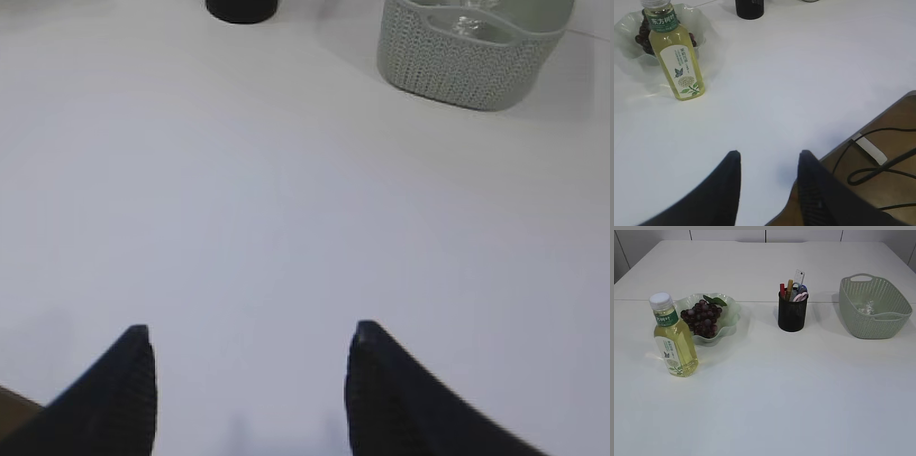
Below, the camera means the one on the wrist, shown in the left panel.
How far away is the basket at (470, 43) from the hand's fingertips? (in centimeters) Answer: Approx. 41.5 cm.
